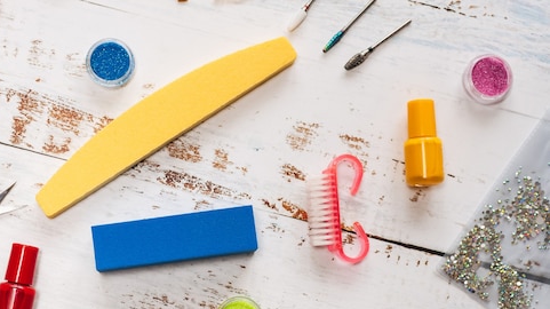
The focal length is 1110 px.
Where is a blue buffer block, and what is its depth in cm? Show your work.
Pixel: (174, 238)
Edge pixels: (94, 248), (254, 228)
Size in the image = √((254 - 94)² + (248 - 228)²) = 161 px
Physical size ≈ 9.3 cm
Distance from the camera = focal length × physical size / size in the image = 1110 × 9.3 / 161 = 64.1 cm
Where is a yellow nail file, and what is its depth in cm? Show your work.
Pixel: (161, 121)
Edge pixels: (38, 201), (287, 41)
Size in the image = √((287 - 38)² + (201 - 41)²) = 296 px
Physical size ≈ 17.2 cm
Distance from the camera = focal length × physical size / size in the image = 1110 × 17.2 / 296 = 64.5 cm
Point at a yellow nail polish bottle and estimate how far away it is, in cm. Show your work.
Pixel: (423, 145)
Edge pixels: (421, 98), (424, 185)
Size in the image = √((424 - 421)² + (185 - 98)²) = 87 px
Physical size ≈ 5.0 cm
Distance from the camera = focal length × physical size / size in the image = 1110 × 5.0 / 87 = 63.8 cm
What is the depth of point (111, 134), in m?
0.645
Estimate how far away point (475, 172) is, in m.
0.653
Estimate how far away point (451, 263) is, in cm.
64.8
